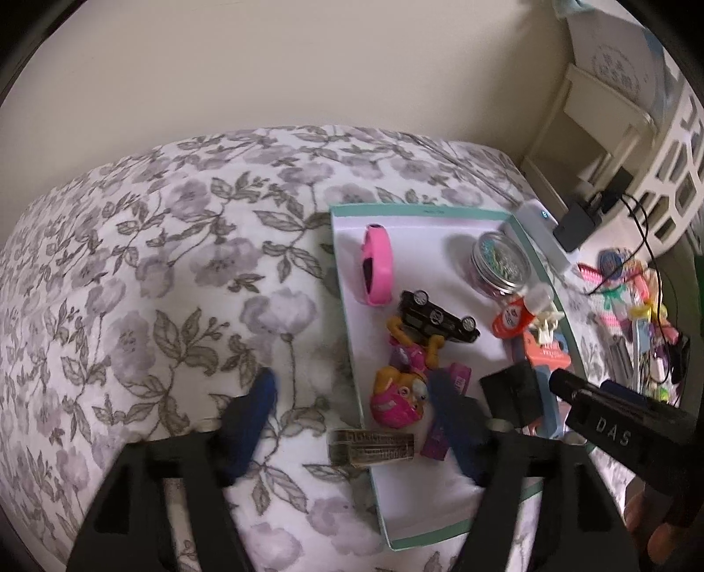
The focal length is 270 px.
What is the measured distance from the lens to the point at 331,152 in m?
0.353

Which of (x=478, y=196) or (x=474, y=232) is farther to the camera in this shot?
(x=478, y=196)

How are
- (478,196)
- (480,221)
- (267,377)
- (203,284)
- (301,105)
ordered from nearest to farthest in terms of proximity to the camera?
(267,377) < (203,284) < (480,221) < (478,196) < (301,105)

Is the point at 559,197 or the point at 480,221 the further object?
the point at 559,197

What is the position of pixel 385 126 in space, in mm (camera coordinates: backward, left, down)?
(-419, -63, -324)

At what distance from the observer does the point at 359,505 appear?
0.519 ft

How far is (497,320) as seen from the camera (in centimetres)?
22.9

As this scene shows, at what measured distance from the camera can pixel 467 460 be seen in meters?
0.069

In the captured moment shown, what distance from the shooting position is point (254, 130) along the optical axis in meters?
0.376

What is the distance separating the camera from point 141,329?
20.1 centimetres

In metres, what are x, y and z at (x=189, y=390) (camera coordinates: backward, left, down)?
(-0.184, 0.132, 0.072)

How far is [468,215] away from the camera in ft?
0.945

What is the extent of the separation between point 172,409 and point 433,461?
21.3 centimetres

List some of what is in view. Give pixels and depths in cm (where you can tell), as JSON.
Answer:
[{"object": "teal-rimmed white tray", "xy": [353, 333]}, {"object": "small gold patterned block", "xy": [374, 447], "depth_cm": 14.1}]

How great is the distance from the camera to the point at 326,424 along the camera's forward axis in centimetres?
18.7

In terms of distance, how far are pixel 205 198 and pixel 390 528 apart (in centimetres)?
39.1

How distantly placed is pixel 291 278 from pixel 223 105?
14.70 inches

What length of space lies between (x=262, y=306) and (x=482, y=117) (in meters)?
0.535
